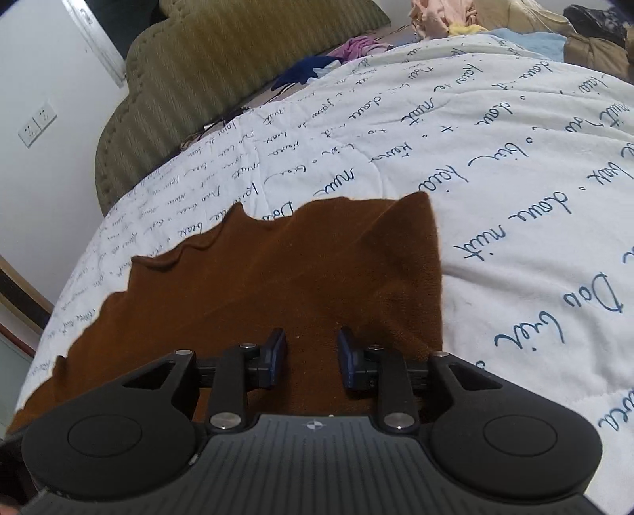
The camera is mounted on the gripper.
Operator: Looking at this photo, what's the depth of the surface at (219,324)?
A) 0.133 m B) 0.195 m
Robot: B) 0.195 m
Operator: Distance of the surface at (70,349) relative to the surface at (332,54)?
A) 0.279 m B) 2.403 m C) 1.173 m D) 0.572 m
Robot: C) 1.173 m
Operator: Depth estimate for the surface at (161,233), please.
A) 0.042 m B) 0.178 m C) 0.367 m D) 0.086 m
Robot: C) 0.367 m
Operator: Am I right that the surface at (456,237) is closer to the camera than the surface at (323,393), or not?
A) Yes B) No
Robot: B) No
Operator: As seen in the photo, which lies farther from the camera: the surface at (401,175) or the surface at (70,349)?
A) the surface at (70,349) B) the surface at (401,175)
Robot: A) the surface at (70,349)
